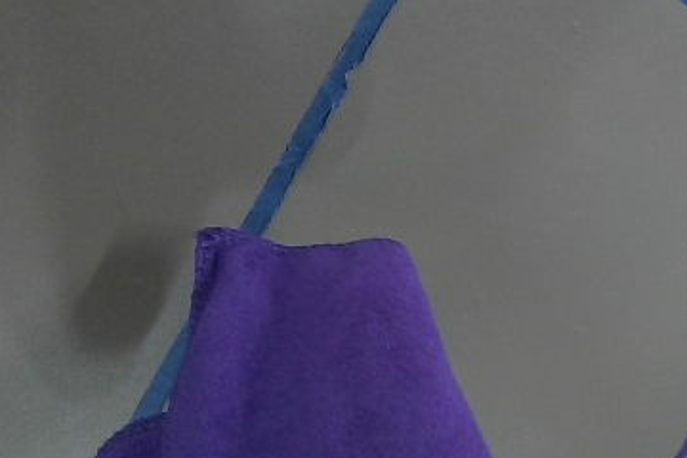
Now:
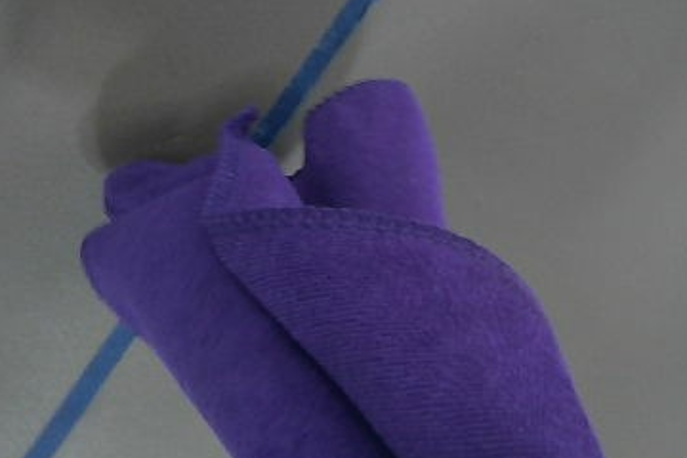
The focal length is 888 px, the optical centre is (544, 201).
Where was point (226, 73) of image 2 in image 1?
[183, 206]
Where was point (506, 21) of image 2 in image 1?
[483, 109]
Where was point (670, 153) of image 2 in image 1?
[680, 218]
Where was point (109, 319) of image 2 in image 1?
out of view
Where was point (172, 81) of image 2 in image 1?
[126, 222]
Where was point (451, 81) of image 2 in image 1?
[430, 178]
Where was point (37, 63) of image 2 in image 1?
out of view
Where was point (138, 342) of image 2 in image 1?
out of view
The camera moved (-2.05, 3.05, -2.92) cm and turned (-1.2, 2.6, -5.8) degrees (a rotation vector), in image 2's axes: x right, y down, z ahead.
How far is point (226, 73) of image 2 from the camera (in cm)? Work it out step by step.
Same point in image 1: (183, 206)
Lens distortion: small
Without the rotation = (183, 206) rotated by (1.2, -2.6, 5.8) degrees = (137, 148)
Shift in x = 137 - 226 = -89 px
Pixels from centre = 137 - 544 = -407 px
Depth = (focal length * move right - pixels from centre * move ahead) / shift = (888 * (-2.05) - (-407) * (-2.92)) / (-89) = (-1820.4 - 1188.44) / (-89) = -3008.84 / (-89) = 33.8 cm
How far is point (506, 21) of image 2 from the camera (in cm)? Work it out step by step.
Same point in image 1: (483, 109)
Lens distortion: small
Without the rotation = (483, 109) rotated by (1.2, -2.6, 5.8) degrees = (453, 82)
Shift in y = 82 - 21 = 61 px
Pixels from centre = 82 - 201 = -119 px
Depth = (focal length * move down - pixels from centre * move ahead) / shift = (888 * 3.05 - (-119) * (-2.92)) / 61 = (2708.4 - 347.48) / 61 = 2360.92 / 61 = 38.7 cm
